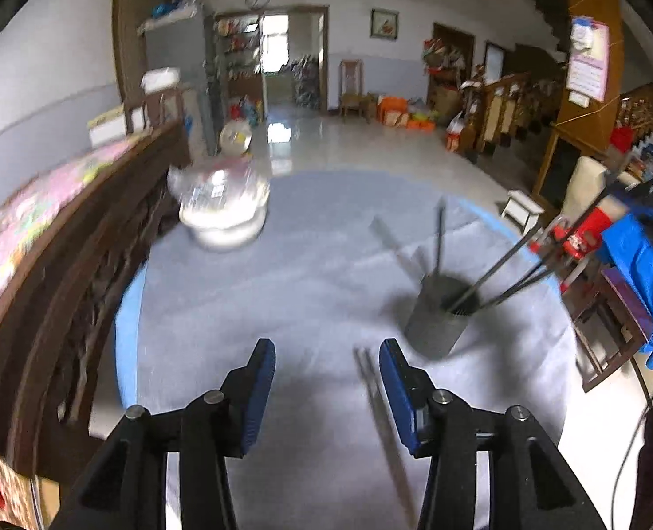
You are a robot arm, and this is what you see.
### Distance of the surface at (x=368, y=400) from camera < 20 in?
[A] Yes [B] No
A

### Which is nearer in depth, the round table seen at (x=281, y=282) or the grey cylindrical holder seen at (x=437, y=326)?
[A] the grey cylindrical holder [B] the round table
A

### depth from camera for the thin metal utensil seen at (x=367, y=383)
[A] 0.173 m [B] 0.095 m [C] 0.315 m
C

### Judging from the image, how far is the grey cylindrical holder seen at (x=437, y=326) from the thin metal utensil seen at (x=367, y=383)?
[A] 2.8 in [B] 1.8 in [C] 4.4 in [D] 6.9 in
C

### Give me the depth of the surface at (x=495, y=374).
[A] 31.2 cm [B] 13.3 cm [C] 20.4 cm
A

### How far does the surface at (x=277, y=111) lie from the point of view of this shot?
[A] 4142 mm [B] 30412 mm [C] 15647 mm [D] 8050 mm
A

